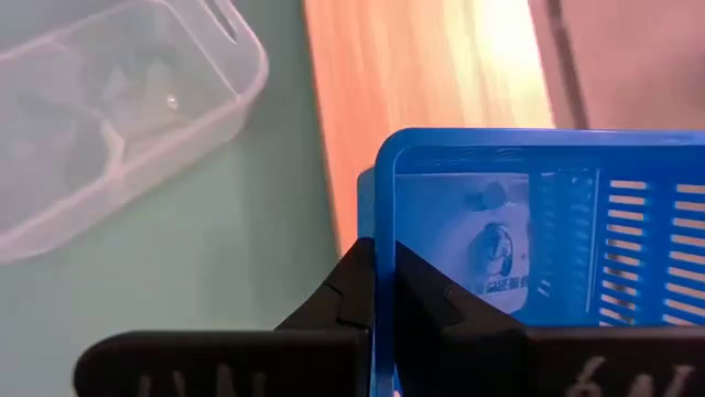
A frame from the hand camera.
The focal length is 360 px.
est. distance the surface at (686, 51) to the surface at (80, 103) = 93.9 in
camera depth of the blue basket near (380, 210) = 3.3 in
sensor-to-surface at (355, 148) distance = 9.6 in
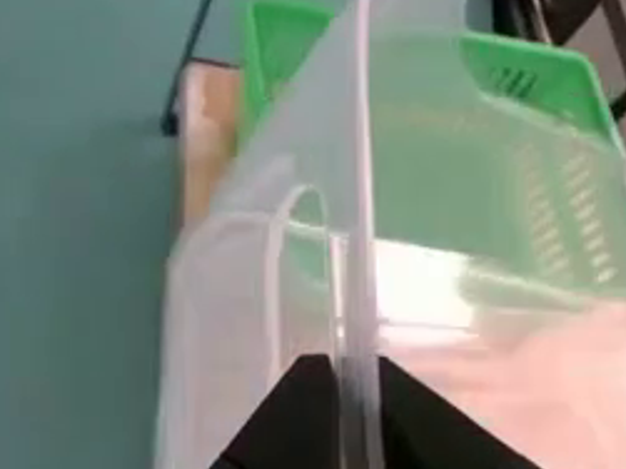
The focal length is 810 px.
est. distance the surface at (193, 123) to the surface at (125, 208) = 1.9 in
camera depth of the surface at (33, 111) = 13.6 in
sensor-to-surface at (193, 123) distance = 12.5 in
